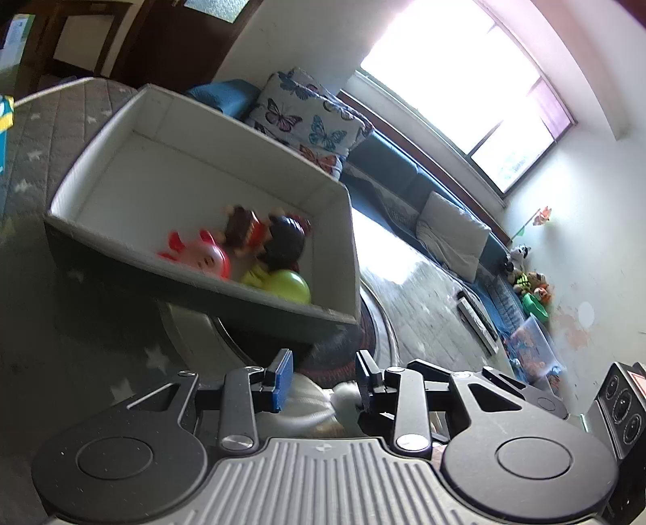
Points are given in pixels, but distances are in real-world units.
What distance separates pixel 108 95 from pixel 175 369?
55.5cm

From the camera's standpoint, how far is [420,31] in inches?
71.97

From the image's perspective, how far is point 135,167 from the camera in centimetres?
25.0

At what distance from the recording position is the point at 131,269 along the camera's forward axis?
17.3 centimetres

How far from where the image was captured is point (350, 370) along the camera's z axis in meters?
0.330

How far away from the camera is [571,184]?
2.008m

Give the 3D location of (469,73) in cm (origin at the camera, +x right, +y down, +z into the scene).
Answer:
(132.5, -191.2, 204.4)

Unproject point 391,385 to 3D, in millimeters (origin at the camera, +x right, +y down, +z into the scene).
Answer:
(26, 41, 111)

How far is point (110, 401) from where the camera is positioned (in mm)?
156

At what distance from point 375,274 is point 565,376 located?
202.5 centimetres

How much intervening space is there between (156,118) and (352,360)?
14.02 inches

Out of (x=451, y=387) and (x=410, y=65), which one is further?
(x=410, y=65)

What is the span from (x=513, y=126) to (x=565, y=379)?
2411 mm

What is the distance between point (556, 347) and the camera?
1713 mm

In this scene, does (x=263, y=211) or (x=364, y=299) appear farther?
(x=364, y=299)

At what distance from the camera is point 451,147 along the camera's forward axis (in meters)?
2.465

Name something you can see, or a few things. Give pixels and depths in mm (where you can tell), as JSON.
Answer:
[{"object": "clear bin", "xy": [532, 346]}, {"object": "green toy", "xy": [289, 284], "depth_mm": 271}, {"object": "brown-and-red doll", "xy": [242, 226], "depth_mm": 269}, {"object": "red pig toy", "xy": [204, 258], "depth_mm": 221}, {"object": "black-haired doll", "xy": [286, 242], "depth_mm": 291}, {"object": "grey open box", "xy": [120, 121], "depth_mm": 200}]

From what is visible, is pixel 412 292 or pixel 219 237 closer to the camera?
pixel 219 237
